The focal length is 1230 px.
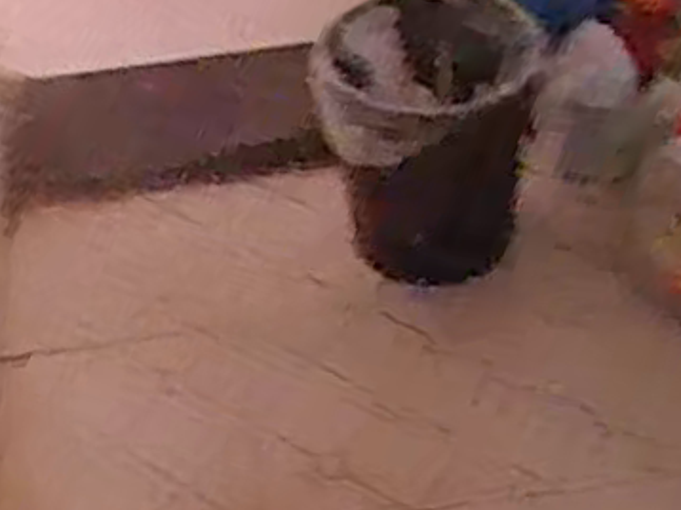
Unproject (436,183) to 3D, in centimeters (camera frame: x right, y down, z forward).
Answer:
(10.0, -7.4, 128.7)

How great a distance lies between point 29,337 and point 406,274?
0.41 meters

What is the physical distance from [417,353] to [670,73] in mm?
387

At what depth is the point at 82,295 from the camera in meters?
1.37

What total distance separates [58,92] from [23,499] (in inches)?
24.41

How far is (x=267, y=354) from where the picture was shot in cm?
129.7

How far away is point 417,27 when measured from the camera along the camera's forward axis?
1.24 meters

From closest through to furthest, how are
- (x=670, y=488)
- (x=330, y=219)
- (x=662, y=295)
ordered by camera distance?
(x=670, y=488) → (x=662, y=295) → (x=330, y=219)

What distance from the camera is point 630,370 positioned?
124.4cm

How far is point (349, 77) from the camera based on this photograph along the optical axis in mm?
1204

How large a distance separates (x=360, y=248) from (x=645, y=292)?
11.82 inches

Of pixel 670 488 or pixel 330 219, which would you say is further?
pixel 330 219

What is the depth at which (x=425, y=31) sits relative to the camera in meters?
1.24

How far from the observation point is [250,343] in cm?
131.0

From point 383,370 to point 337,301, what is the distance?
10.4cm

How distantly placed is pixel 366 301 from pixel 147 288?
251mm

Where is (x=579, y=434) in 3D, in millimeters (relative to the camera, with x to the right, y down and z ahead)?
(233, 175, 1207)

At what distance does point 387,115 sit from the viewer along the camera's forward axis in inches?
47.82

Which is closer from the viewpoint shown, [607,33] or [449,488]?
[449,488]

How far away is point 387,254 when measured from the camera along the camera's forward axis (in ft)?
4.31

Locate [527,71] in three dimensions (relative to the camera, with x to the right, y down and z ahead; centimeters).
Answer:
(19.6, -19.2, 129.7)

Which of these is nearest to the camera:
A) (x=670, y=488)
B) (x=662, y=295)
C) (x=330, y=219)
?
(x=670, y=488)
